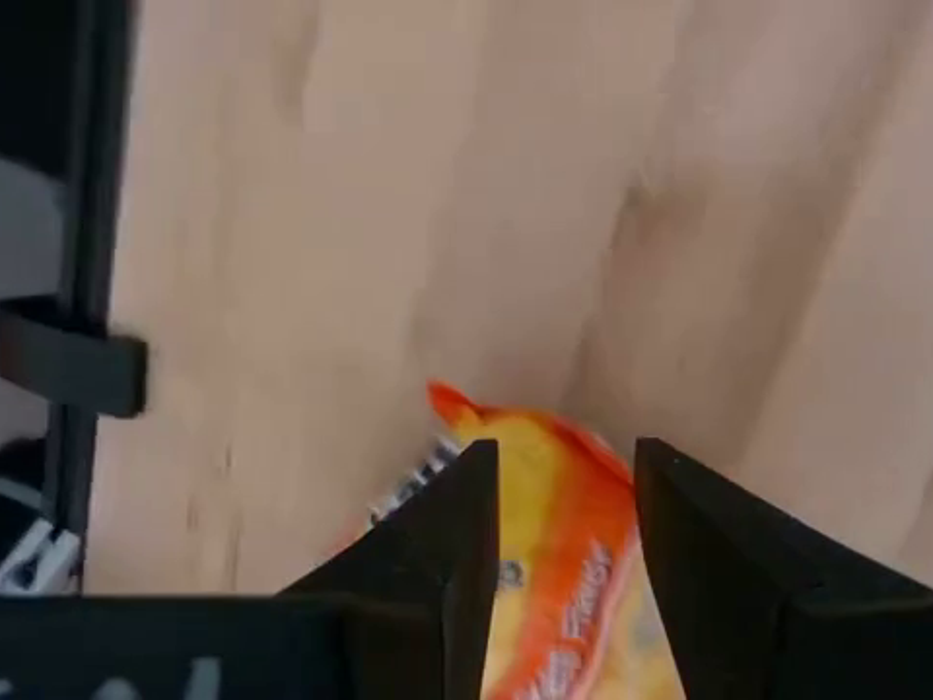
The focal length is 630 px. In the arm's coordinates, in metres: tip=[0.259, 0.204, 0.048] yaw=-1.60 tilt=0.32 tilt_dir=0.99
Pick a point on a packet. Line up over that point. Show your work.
Packet: pixel (558, 555)
Going straight down, the gripper lands at: (616, 386)
Error right in the image: about -0.006 m
Error up in the image: about -0.026 m
Image right, in the arm's axes = (cos(yaw), sin(yaw)) = (cos(-1.60), sin(-1.60)) = (-0.029, -1.000)
Image up, in the arm's axes = (-sin(yaw), cos(yaw)) = (1.000, -0.029)
Move = error right * image right + error up * image up = -0.006 * (-0.029, -1.000) + (-0.026) * (1.000, -0.029) = (-0.026, 0.007) m
Target = tip + move = (0.259, 0.204) + (-0.026, 0.007) = (0.233, 0.211) m
Distance to move = sqrt((-0.026)^2 + 0.007^2) = 0.027 m
Already lined up (within 0.02 m)? 0.027 >= 0.02, so no
